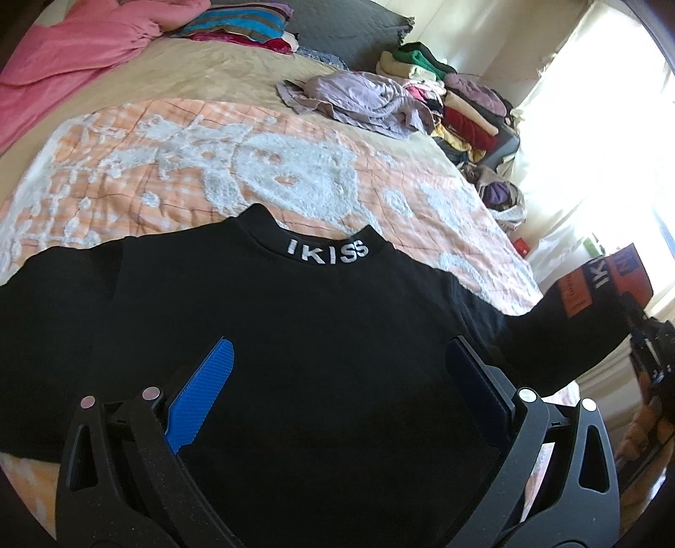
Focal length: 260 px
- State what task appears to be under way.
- The black top seems to be getting folded with hand-held grippers.
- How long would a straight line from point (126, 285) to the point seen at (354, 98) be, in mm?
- 689 mm
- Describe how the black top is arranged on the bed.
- Laid out flat, sleeves spread
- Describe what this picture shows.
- A black long-sleeved top with white lettering on its collar lies spread on a bed, with gripper jaws in the foreground, another gripper at one cuff, and piles of clothes and bright curtains behind.
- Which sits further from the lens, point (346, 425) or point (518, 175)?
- Point (518, 175)
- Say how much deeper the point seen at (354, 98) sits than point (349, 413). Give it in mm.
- 435 mm
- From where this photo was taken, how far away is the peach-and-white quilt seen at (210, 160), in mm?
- 281 mm
